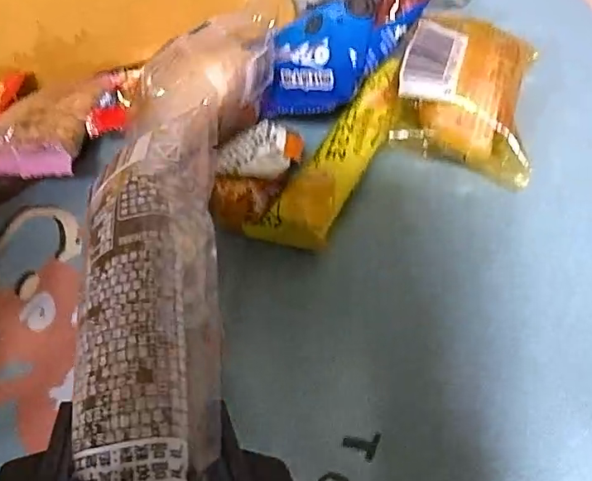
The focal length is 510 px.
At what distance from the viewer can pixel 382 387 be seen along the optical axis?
164 millimetres

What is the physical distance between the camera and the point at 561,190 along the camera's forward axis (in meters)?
0.205

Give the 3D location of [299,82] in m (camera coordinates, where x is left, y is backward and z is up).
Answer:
(-0.004, -0.234, 0.074)

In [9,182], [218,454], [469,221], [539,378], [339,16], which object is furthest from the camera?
[9,182]

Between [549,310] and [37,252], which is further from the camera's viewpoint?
[37,252]

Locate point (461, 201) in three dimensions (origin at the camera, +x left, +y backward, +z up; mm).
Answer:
(-72, -210, 17)

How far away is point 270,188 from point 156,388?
4.97 inches

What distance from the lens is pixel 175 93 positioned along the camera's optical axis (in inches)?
6.43

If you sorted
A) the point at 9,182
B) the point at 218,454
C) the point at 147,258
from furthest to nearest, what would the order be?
1. the point at 9,182
2. the point at 147,258
3. the point at 218,454

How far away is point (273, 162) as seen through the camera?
207 millimetres

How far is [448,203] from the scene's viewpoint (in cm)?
21.1

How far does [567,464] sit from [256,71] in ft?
0.589

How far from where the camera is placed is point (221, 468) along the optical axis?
88 millimetres

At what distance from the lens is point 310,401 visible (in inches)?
6.48

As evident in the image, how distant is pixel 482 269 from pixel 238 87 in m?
0.114

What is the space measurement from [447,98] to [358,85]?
0.050m

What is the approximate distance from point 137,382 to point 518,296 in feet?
0.469

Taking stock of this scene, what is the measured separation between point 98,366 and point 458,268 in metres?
0.139

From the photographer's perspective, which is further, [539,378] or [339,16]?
[339,16]

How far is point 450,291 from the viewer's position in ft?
0.603

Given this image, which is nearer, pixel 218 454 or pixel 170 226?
pixel 218 454

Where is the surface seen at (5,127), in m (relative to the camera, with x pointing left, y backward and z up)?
(0.150, -0.235, 0.065)

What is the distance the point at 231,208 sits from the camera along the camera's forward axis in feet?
0.674
